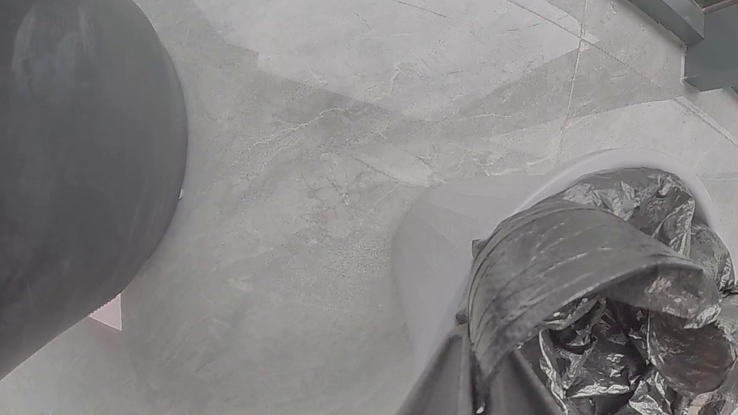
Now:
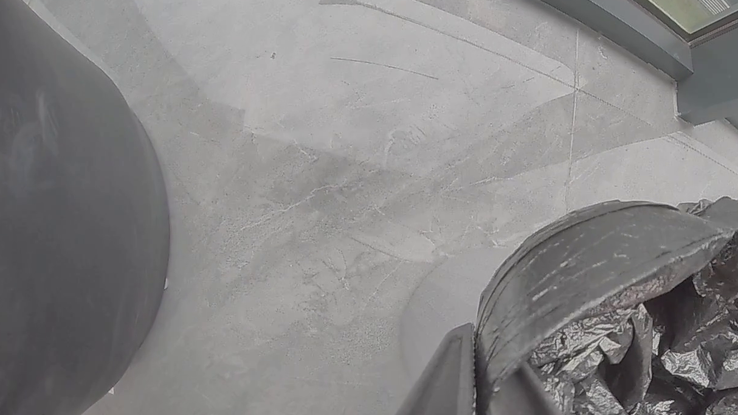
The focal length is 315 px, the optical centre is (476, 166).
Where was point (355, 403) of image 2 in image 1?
[346, 313]
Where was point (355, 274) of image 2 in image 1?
[355, 191]
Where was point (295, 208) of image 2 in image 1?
[304, 127]
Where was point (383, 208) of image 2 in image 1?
[386, 132]
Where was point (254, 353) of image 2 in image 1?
[257, 260]
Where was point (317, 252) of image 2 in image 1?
[322, 169]
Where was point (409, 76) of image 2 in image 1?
[418, 12]
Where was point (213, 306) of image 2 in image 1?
[223, 216]
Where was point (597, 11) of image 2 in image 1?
out of view
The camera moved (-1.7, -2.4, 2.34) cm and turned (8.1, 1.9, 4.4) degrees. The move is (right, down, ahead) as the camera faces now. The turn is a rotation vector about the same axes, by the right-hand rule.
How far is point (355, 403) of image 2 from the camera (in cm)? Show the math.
In image 1: (346, 313)
Lens distortion: too large to triangulate
Estimated depth ≈ 26.9 cm
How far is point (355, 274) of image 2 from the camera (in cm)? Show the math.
In image 1: (355, 191)
Lens distortion: too large to triangulate
Estimated depth ≈ 29.5 cm
